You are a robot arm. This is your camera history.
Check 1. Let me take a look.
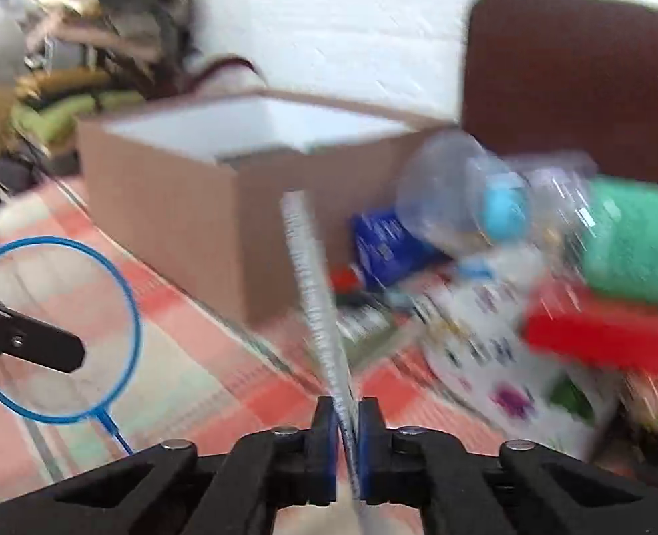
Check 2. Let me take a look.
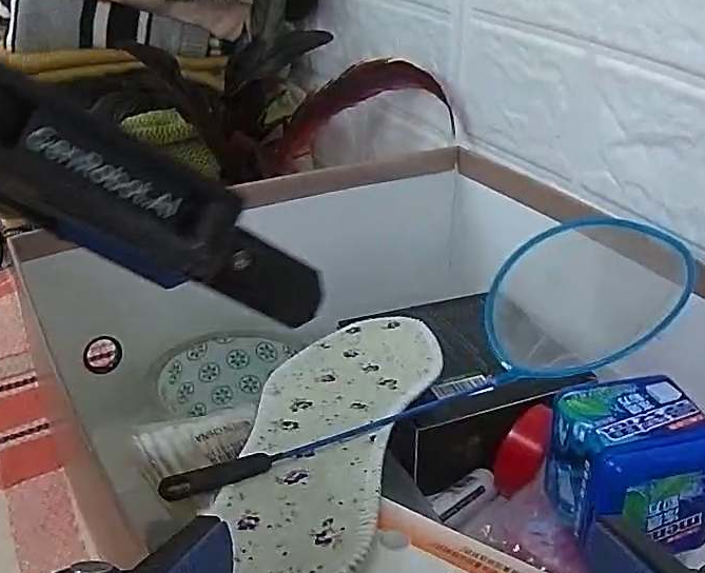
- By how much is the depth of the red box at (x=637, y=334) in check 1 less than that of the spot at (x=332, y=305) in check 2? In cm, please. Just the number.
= 27.9
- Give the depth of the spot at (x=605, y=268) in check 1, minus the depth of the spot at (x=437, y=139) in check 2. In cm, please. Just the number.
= -28.8
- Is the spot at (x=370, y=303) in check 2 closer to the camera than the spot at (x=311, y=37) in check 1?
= Yes
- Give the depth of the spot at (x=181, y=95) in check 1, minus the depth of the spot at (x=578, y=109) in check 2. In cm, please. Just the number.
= 29.1
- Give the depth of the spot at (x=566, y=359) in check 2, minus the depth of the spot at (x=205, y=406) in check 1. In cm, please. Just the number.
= 10.1
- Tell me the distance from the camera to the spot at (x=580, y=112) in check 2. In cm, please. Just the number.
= 38.0
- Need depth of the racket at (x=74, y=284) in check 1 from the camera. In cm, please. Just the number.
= 41.3
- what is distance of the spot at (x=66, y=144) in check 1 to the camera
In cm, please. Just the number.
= 65.4
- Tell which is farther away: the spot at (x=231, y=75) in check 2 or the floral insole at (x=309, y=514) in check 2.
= spot at (x=231, y=75) in check 2
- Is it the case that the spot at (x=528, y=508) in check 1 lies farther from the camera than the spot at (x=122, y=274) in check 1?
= No
